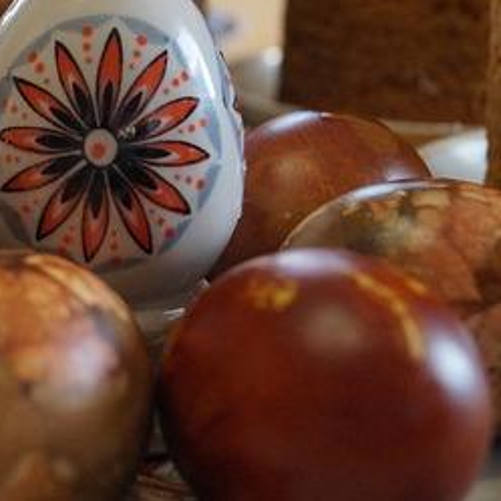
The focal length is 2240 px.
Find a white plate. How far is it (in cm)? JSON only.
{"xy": [270, 105], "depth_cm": 64.4}
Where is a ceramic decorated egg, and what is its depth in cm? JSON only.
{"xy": [103, 129], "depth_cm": 41.8}
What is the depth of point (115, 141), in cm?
41.8
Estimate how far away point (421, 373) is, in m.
0.378
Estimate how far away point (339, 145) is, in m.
0.450
